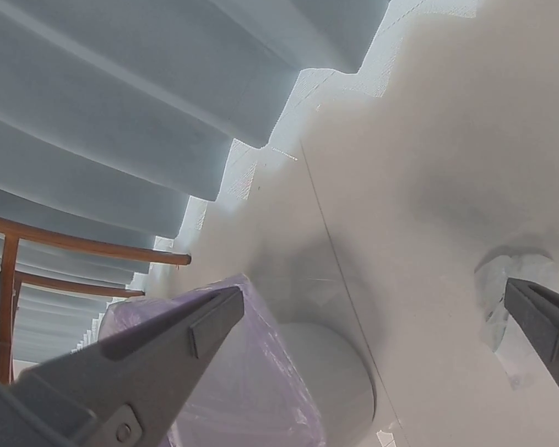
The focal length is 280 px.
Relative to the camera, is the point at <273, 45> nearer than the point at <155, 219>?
Yes.

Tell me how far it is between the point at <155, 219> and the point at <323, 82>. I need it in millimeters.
496 millimeters.

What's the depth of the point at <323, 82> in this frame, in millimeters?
482 millimeters.

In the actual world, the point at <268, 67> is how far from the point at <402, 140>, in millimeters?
261 millimeters.

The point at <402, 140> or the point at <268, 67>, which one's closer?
The point at <402, 140>.

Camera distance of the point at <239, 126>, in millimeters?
458 millimeters.

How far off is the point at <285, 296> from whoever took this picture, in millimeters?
460 millimeters.

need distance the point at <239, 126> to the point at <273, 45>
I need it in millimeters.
144 millimeters.

